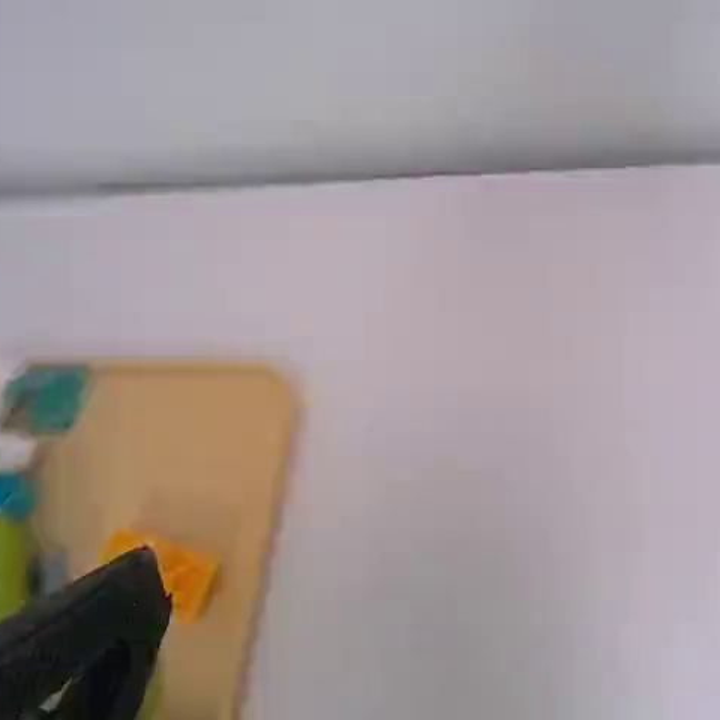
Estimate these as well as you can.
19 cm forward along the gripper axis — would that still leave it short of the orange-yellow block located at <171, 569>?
no
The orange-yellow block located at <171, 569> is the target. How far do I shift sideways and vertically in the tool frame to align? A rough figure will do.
left: 0.14 m, then down: 0.15 m
